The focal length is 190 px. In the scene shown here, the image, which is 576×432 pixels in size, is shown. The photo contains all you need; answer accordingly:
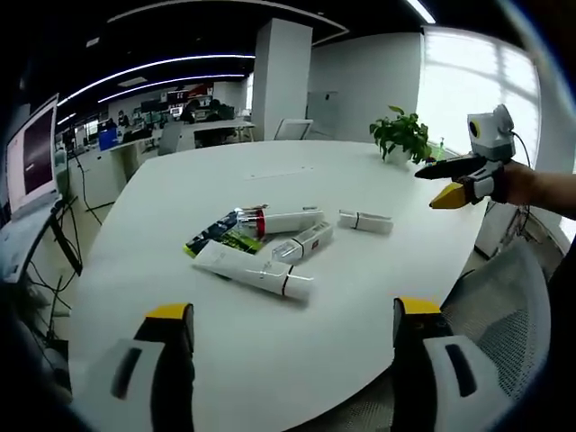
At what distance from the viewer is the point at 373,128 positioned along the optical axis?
94.3cm

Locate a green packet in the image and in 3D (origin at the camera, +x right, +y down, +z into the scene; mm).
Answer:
(220, 236), at (-133, 39, 332)

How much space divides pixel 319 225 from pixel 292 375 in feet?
0.824

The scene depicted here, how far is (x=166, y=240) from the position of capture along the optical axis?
31.2 centimetres

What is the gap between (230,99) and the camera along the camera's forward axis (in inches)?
204.85

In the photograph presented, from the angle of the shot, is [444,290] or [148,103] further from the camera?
[148,103]

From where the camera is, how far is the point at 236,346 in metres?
0.174

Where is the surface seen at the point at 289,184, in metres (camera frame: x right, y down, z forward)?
(-0.008, -0.089, 0.560)

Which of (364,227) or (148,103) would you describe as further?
(148,103)

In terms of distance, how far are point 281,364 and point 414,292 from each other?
23.1 cm

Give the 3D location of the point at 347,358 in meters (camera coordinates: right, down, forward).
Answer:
(0.064, 0.165, 0.166)

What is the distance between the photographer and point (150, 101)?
11.551ft

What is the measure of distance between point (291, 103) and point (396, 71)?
1.769m

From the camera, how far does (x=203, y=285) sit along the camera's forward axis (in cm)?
24.2

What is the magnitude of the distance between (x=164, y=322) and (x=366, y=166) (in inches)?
35.89

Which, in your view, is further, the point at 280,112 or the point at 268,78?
the point at 280,112

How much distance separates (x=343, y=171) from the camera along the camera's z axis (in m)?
0.716

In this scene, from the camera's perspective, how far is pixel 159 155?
5.412 feet

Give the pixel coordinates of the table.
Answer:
(270, 378)
